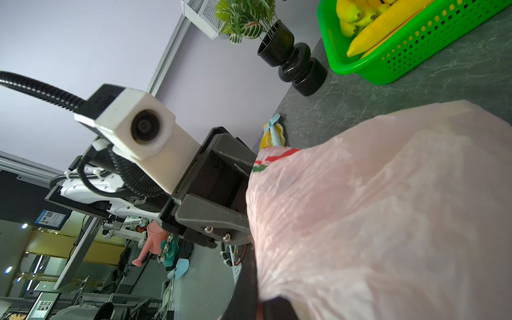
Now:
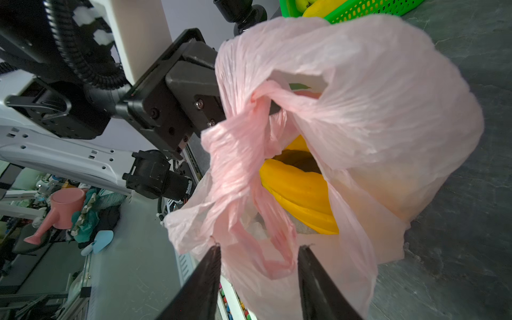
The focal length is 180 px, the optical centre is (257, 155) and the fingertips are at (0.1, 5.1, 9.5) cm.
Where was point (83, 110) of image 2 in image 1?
[154, 199]
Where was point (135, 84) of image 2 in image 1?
[173, 192]
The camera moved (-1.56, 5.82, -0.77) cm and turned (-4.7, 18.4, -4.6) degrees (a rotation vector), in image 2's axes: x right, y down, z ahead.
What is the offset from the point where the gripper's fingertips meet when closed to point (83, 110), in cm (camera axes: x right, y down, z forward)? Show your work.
Same point in image 1: (154, 199)
Lens distortion: small, but non-square pixels can throw off triangulation
Depth: about 16.9 cm
Right of the camera: about -16.4 cm
Down from the camera: about -4.0 cm
From the fingertips = (right, down, depth) - fingertips = (-16.4, -4.0, 16.9) - (0.1, 5.1, 9.5) = (-16.5, -9.1, 7.4) cm
Between the fingers? no
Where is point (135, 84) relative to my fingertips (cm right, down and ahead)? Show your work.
Same point in image 1: (173, 192)
Lens distortion: small, but non-square pixels can throw off triangulation
Depth: about 12.9 cm
Right of the camera: about -8.8 cm
Down from the camera: about -4.8 cm
From the fingertips = (right, down, depth) - fingertips = (-8.8, -4.8, 12.9) - (0.1, 5.1, 9.5) = (-8.9, -9.9, 3.4) cm
Between the fingers? no
